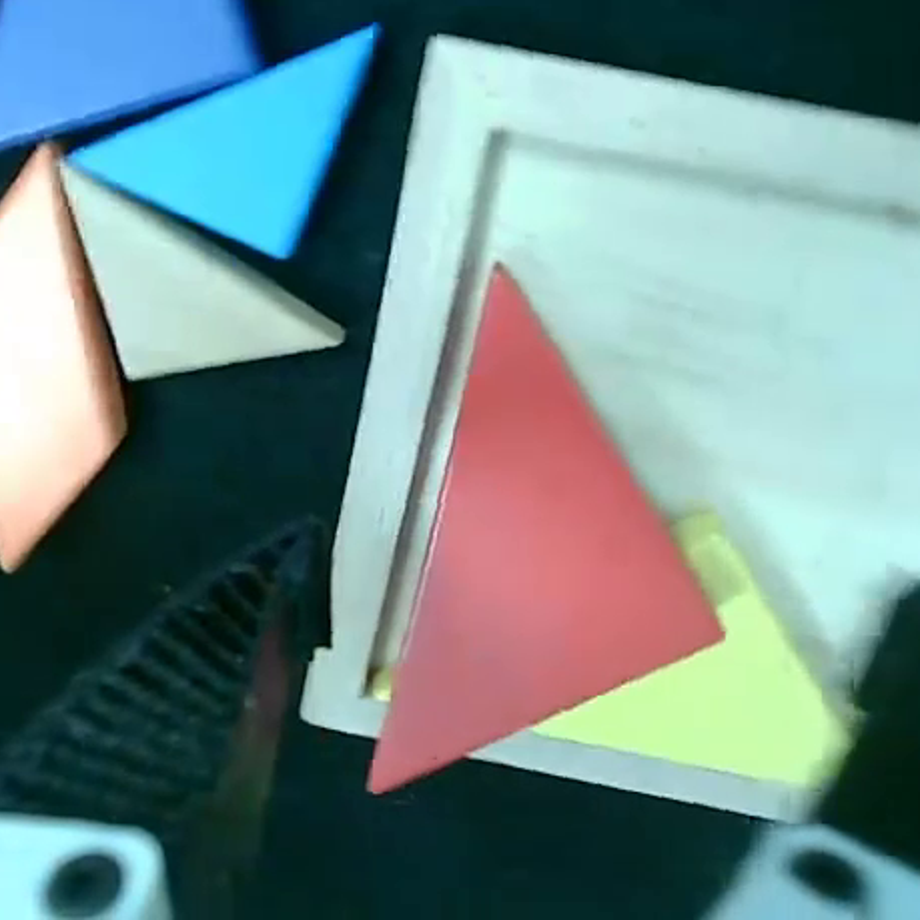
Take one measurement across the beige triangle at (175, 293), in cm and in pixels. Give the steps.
Actual size ≈ 2.6 cm
Endpoints: (124, 374), (210, 241)
Size in the image = sqrt((210 - 124)^2 + (374 - 241)^2) = 158 px
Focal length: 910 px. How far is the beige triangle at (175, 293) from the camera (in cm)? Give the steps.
Distance = focal length * actual size / size in the image = 910 * 2.6 / 158 = 15.0 cm
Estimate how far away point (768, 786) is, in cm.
18.6
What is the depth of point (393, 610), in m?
0.174
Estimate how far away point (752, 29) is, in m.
0.129
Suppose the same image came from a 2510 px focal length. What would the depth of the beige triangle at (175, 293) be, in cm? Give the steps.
Distance = focal length * actual size / size in the image = 2510 * 2.6 / 158 = 41.3 cm
